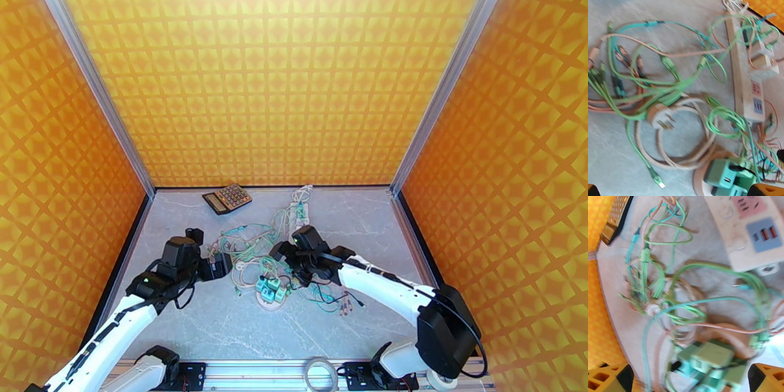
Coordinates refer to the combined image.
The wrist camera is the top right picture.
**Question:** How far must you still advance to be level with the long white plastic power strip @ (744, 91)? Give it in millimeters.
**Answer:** That'd be 259 millimeters.

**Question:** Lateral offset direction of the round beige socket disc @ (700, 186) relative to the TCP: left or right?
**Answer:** For the round beige socket disc @ (700, 186), it's right.

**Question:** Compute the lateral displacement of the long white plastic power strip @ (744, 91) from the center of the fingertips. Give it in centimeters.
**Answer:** Close to 15.5 centimeters right.

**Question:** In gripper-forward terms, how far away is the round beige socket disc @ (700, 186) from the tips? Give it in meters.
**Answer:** Around 0.110 meters to go.

